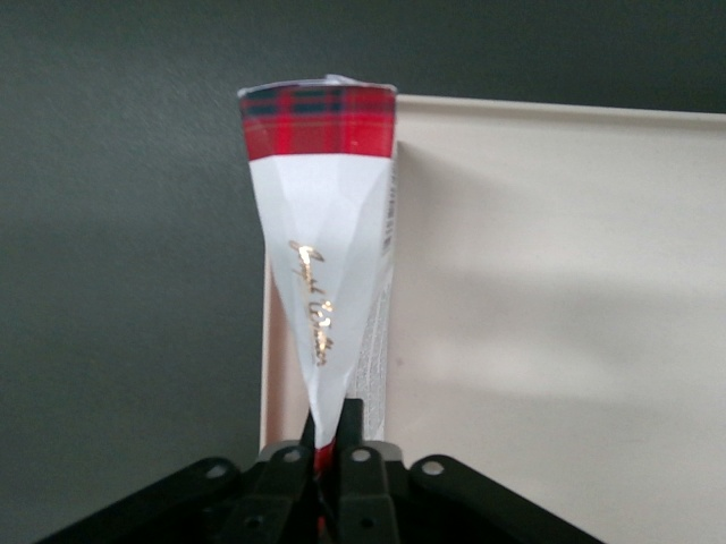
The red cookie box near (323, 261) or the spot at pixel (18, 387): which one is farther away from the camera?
The spot at pixel (18, 387).

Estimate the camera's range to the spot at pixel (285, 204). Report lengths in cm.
11.8 cm.

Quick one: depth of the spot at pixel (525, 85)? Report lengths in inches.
8.1 in.

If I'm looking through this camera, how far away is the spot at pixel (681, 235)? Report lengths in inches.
8.4 in.

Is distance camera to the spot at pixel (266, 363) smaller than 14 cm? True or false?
False.

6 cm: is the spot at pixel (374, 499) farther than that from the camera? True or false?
True.

